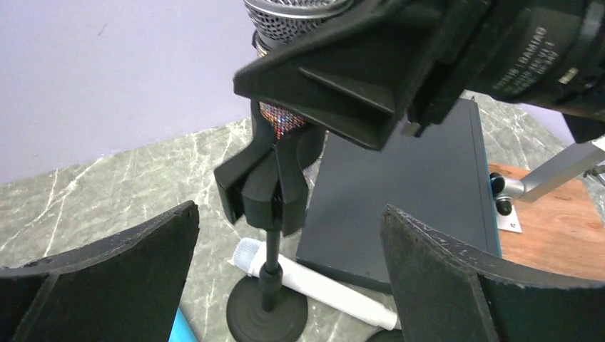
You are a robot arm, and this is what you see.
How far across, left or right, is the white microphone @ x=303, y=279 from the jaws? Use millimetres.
Centering the tool tip on the white microphone @ x=303, y=279 calls for a sideways translation of 8 millimetres right.
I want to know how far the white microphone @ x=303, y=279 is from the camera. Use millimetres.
Looking through the camera, the white microphone @ x=303, y=279 is about 415 millimetres away.
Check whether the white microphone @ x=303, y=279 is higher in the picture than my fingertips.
No.
